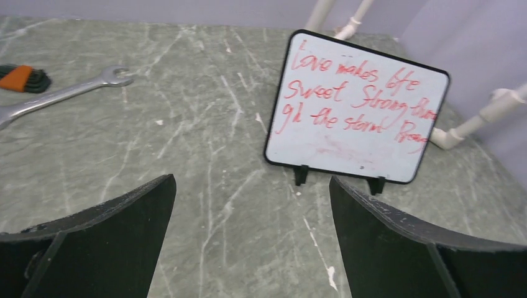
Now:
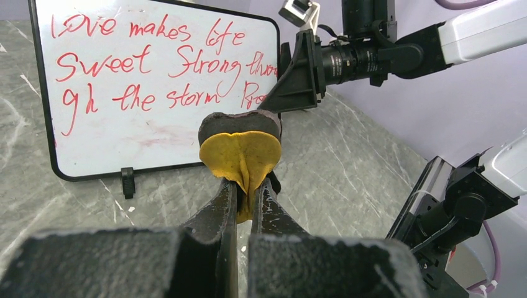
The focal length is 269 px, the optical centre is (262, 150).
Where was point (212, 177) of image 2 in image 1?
[353, 187]
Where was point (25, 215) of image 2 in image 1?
[241, 177]
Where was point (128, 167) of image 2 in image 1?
[306, 165]
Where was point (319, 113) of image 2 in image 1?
[453, 153]
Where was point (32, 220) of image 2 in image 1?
[244, 181]
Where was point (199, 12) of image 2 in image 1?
[390, 61]
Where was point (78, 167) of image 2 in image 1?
[276, 155]
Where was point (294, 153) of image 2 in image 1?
[421, 185]
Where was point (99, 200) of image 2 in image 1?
[280, 181]
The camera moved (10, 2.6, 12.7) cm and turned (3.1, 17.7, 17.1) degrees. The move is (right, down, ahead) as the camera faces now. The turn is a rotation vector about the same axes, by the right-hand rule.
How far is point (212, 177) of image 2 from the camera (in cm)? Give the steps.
Match in image 1: (353, 187)
Lens distortion: small
Without the rotation = (353, 187) rotated by (-3.1, -17.7, -17.1) degrees = (277, 184)
Shift in x = 277 - 212 = 65 px
Pixels from centre = 277 - 262 = 15 px
Depth = (focal length · move right - pixels from centre · move ahead) / shift = (269 · 10 - 15 · 12.7) / 65 = (2690 - 190.5) / 65 = 2499.5 / 65 = 38.5 cm
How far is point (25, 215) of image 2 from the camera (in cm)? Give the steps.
Match in image 1: (241, 177)
Lens distortion: small
Without the rotation = (241, 177) rotated by (-3.1, -17.7, -17.1) degrees = (165, 213)
Shift in x = 165 - 25 = 140 px
Pixels from centre = 165 - 262 = -97 px
Depth = (focal length · move right - pixels from centre · move ahead) / shift = (269 · 10 - (-97) · 12.7) / 140 = (2690 - (-1231.9)) / 140 = 3921.9 / 140 = 28.0 cm
